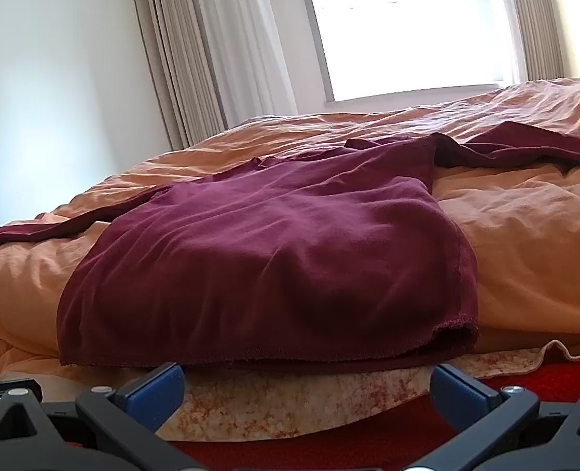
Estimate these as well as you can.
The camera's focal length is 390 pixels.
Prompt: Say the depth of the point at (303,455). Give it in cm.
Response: Approximately 21.9 cm.

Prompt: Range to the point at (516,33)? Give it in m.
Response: I'd estimate 2.115 m.

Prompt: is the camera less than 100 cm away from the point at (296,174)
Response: Yep.

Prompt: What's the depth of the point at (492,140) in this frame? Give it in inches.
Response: The point at (492,140) sits about 18.0 in away.

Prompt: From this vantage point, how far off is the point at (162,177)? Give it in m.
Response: Looks like 0.784 m.

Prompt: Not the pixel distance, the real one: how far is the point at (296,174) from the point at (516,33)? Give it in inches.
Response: Around 103.8 in.

